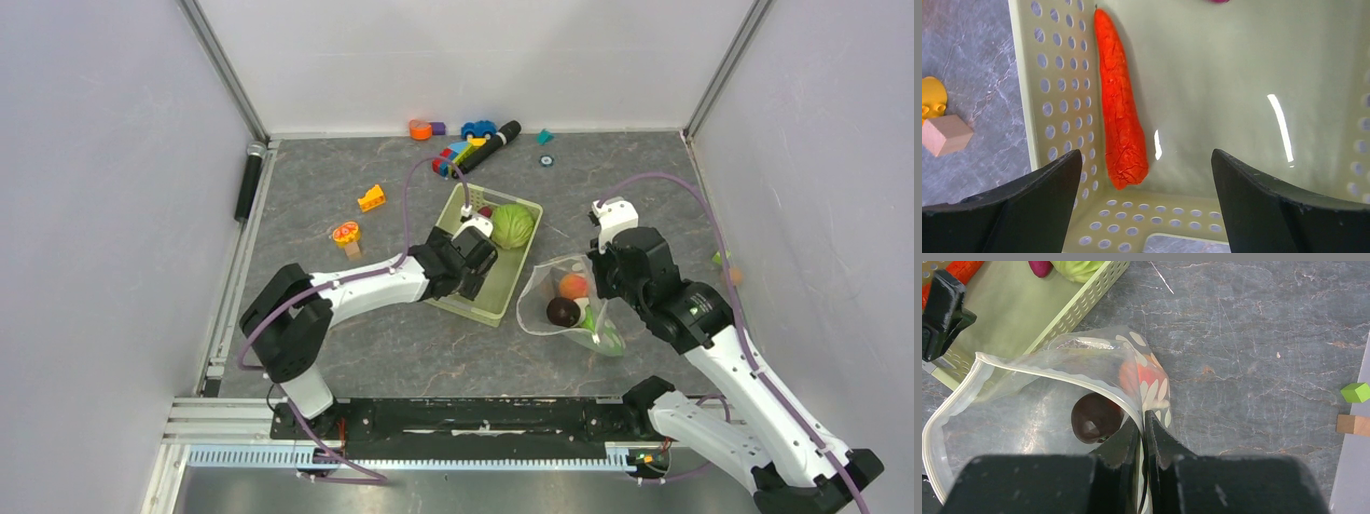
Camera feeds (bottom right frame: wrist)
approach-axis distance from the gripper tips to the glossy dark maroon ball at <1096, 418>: 0.06 meters
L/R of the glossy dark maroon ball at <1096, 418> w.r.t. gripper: left
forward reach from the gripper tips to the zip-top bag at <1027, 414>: 0.10 meters
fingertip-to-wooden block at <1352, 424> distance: 0.39 meters
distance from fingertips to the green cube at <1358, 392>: 0.40 meters
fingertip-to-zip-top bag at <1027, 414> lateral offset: left by 0.17 meters
